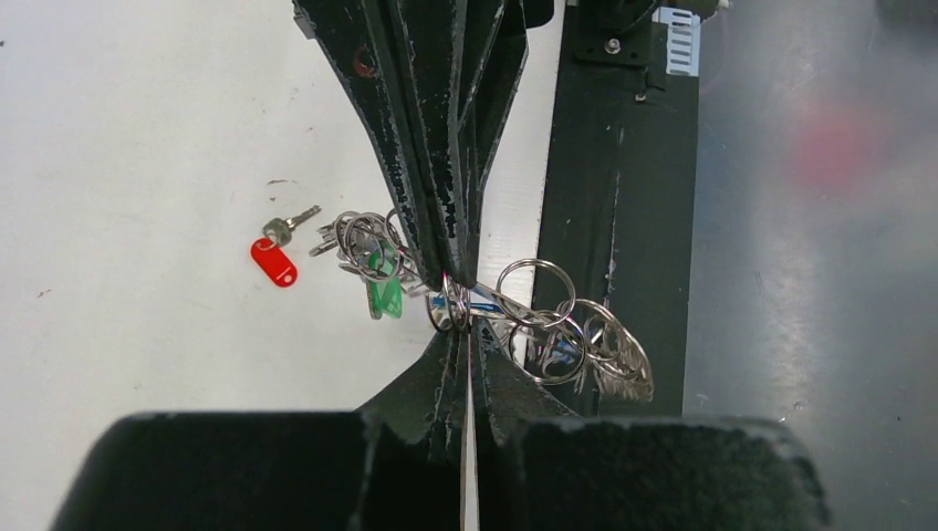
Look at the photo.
Tell me how much farther the gripper must advance to line up with the red-tagged key. Round it.
7 in

does the tool need to go right to center on the red-tagged key
Write 1 for yes and 0 for no.
0

